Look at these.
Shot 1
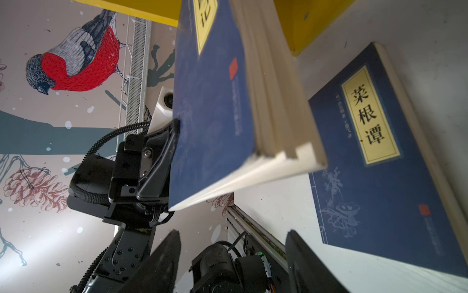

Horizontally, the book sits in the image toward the right.
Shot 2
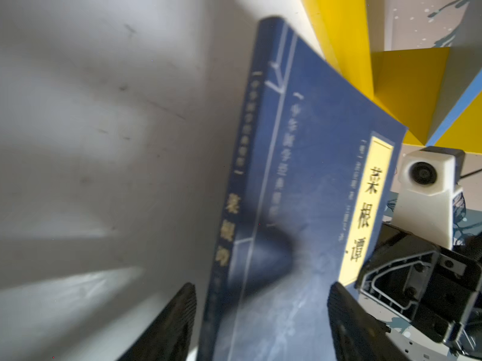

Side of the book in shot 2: right.
